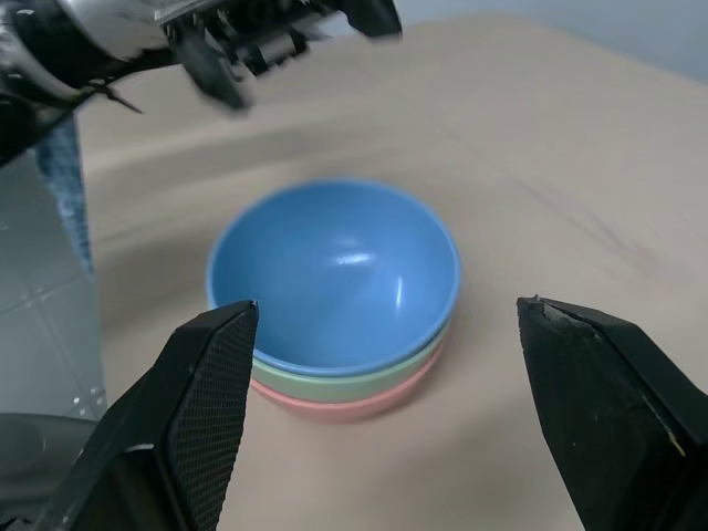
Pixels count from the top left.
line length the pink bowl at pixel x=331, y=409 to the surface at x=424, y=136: 0.365 metres.
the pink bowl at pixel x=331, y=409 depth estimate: 0.235 metres.
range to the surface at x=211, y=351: 0.072 metres.
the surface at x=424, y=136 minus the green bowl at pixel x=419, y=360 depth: 0.285 metres.
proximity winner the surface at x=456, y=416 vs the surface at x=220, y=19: The surface at x=220, y=19.
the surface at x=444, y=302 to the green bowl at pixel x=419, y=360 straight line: 0.041 metres.
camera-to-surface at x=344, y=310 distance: 0.291 metres.
